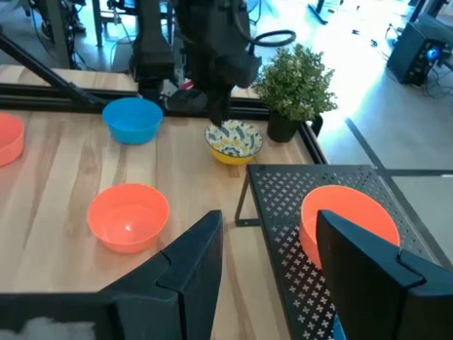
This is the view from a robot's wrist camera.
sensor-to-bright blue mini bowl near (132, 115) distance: 27 inches
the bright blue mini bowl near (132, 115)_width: 4 inches
